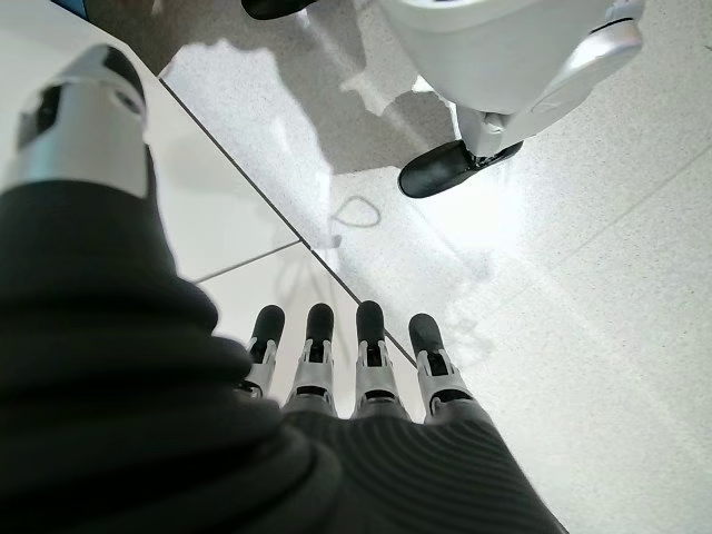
### How far is the point at <371, 219> from where the picture was taken? In cm, please. Round it. Format: JSON
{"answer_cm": 56}

### What's the z-distance of the point at <587, 266> from the camera? In cm, please. Round it. Format: JSON
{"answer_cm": 52}

### How far from the camera would you say the point at <639, 236> is? In cm, please. Round it. Format: JSON
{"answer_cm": 50}

### Checking: how far is the point at <472, 323> from my camera right now? In cm, please. Round it. Format: JSON
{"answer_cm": 56}

